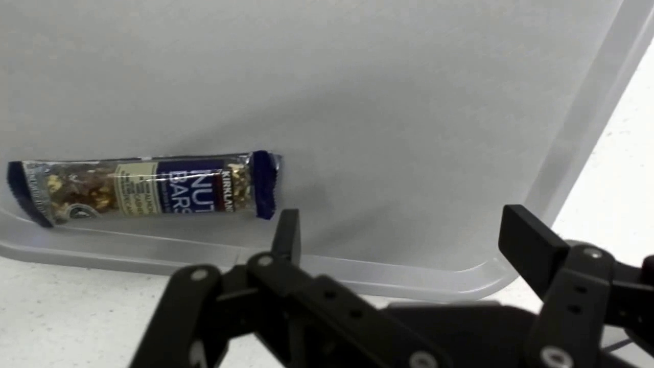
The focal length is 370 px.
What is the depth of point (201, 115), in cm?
23.3
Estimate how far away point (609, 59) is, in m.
0.246
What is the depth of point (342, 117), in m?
0.245
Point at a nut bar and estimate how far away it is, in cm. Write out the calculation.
Pixel: (140, 189)
Opposite edges: (14, 195), (276, 184)
Size in the image = √((276 − 14)² + (195 − 184)²) = 262 px
True size ≈ 16.0 cm
Distance = focal length × true size ÷ size in the image = 370 × 16.0 ÷ 262 = 22.6 cm
